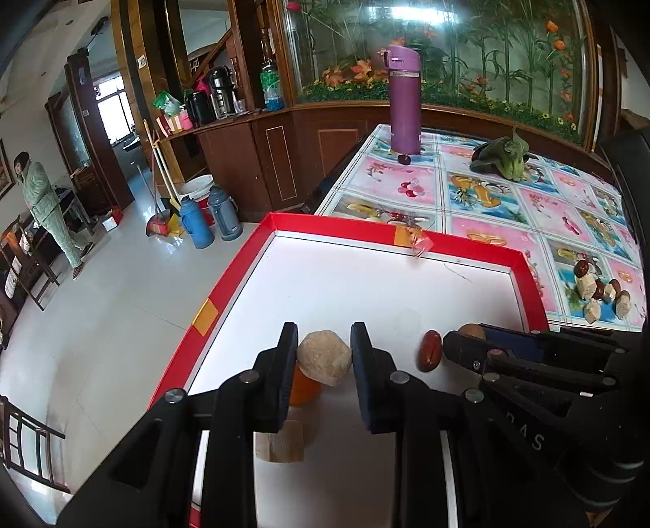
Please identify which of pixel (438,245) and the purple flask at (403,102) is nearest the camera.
Pixel (438,245) is nearer.
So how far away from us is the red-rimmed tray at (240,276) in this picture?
Maybe 0.210 metres.
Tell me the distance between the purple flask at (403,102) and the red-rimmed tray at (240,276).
They're about 0.422 metres apart.
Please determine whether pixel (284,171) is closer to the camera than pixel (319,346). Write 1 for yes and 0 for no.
0
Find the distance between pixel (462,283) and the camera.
That's 0.204 metres.
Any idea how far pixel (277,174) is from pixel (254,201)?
Best guess: 0.245 metres.
